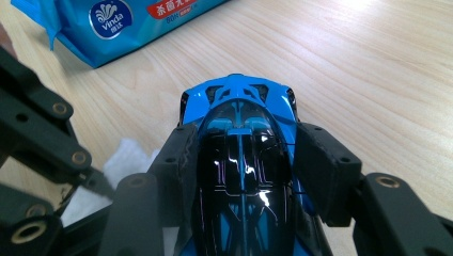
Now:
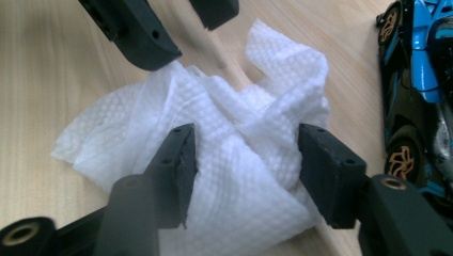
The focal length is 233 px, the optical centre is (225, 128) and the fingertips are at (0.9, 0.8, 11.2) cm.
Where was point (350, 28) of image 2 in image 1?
[167, 116]
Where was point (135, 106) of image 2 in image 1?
out of view
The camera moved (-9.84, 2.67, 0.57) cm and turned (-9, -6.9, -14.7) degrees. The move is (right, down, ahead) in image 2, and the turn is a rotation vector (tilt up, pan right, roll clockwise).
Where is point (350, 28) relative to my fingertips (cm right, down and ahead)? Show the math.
Match in image 1: (167, 116)
Lens distortion: small
Corrected for the turn = (167, 116) rotated by (9, 6.9, 14.7) degrees = (204, 69)
Disparity in x = 204 − 350 = -146 px
Pixels from centre = 204 − 225 = -21 px
Depth = (focal length × move right − pixels from centre × move ahead) ÷ disparity = (233 × (-9.84) − (-21) × 0.57) ÷ (-146) = (-2292.72 − (-11.97)) ÷ (-146) = -2280.75 ÷ (-146) = 15.6 cm
Right of the camera ≈ 8.5 cm
Down from the camera ≈ -6.8 cm
From the fingertips = (right, down, depth) − fingertips = (8.5, -6.8, 15.6) − (0.9, 0.8, 11.2) = (7.6, -7.6, 4.4) cm
Would closing now pinch that exact spot? no
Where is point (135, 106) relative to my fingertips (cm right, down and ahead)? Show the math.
Match in image 1: out of view, so can't triangulate
Depth by eye ≈ 10.4 cm
Right of the camera = (x − centre x) × depth ÷ focal length = (135 − 225) × 10.4 ÷ 233 = -4.0 cm
Down from the camera = (y − centre y) × depth ÷ focal length = (106 − 128) × 10.4 ÷ 233 = -1.0 cm
From the fingertips = (right, down, depth) − fingertips = (-4.0, -1.0, 10.4) − (0.9, 0.8, 11.2) = (-4.9, -1.8, -0.8) cm
Would closing now pinch that exact spot? no
